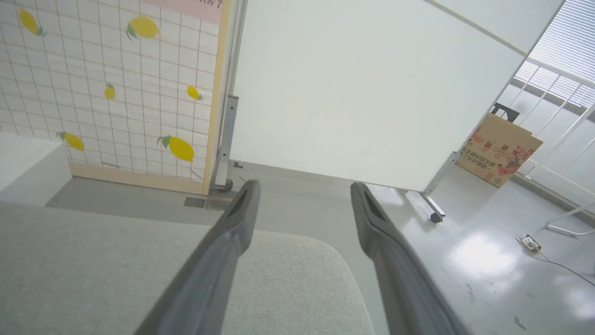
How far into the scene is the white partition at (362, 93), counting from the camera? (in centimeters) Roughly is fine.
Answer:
around 95 cm
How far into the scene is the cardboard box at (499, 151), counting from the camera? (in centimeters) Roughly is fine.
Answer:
around 190 cm
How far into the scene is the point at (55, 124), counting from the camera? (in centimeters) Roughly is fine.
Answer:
around 69 cm
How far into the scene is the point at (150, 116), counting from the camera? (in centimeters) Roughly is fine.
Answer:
around 71 cm
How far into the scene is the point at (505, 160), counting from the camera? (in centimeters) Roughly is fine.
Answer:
around 189 cm
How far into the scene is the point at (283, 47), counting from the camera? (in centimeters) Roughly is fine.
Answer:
around 82 cm
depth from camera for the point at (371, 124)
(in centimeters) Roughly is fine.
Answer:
around 104 cm
